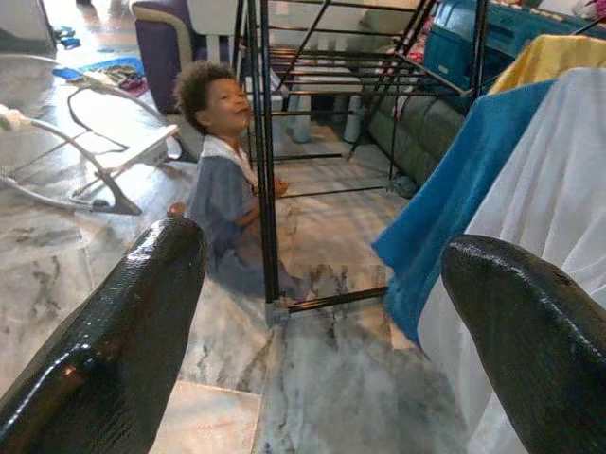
Operator: Is point x=18, y=273 further away from the camera than point x=165, y=130?
Robot: no
Operator: How far does point x=536, y=371 lie from the point of view of this shot? Use a full sentence.
Robot: The scene depth at point x=536, y=371 is 6.8cm.
Operator: Length of the straight line joining point x=206, y=375 and point x=392, y=395? Use a full sentence.
Robot: The distance of point x=206, y=375 from point x=392, y=395 is about 42.3cm.
Operator: Compute the depth of point x=392, y=395 in camera coordinates. Use a full sentence.
Robot: By my estimate, point x=392, y=395 is 87.1cm from the camera.
